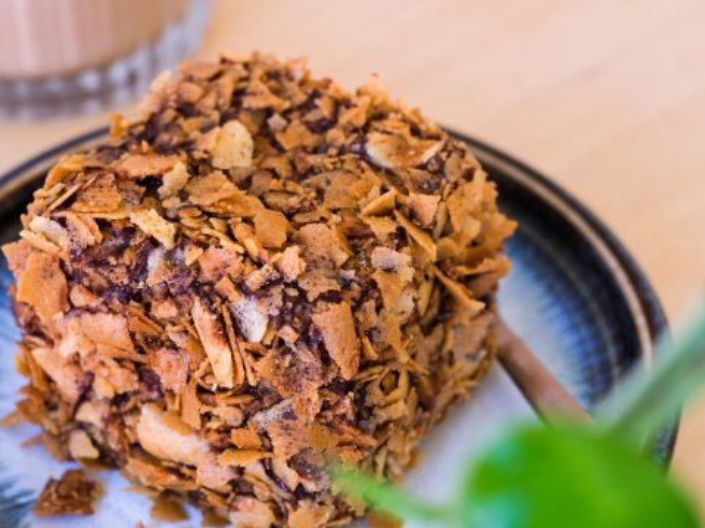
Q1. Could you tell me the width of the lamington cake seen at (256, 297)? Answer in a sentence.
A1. My estimate is 7.3 cm.

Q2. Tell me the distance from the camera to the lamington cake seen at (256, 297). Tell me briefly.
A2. About 31.8 cm.

